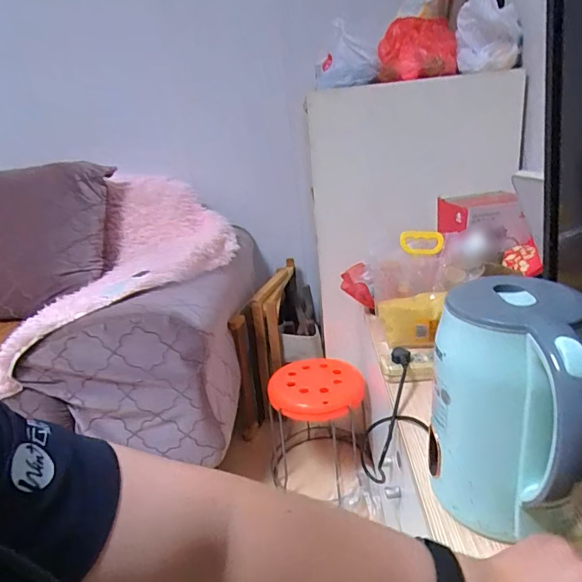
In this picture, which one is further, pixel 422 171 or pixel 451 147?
pixel 422 171

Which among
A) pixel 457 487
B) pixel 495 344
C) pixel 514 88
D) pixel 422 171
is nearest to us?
pixel 495 344

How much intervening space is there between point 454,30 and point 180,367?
3.442ft

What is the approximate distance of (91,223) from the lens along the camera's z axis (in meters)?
1.617

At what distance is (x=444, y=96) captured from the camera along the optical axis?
1093 millimetres

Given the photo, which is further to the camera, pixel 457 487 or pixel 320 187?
pixel 320 187

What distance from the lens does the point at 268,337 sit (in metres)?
1.408

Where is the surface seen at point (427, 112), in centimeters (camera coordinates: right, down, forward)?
(34.8, -45.7, 115.3)

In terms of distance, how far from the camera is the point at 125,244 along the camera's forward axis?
1.688 metres

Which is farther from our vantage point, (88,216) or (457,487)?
(88,216)

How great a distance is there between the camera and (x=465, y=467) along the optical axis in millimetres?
481

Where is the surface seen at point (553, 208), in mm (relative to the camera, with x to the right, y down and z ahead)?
(343, -107, 593)

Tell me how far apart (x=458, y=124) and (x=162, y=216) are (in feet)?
3.390

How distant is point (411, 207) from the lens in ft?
5.167

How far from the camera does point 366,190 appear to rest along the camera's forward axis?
5.100 ft

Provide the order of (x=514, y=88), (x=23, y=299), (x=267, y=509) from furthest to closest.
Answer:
(x=23, y=299) > (x=514, y=88) > (x=267, y=509)

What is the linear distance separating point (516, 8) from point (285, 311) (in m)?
1.317

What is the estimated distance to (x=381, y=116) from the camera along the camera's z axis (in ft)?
3.948

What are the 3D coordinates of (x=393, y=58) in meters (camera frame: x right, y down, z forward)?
(0.259, -0.591, 1.143)

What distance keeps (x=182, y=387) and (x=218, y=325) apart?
17.4 cm

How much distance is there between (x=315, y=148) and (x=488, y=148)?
49.7 cm

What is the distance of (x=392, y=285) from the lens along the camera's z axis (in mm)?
932

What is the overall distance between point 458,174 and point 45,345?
3.985ft
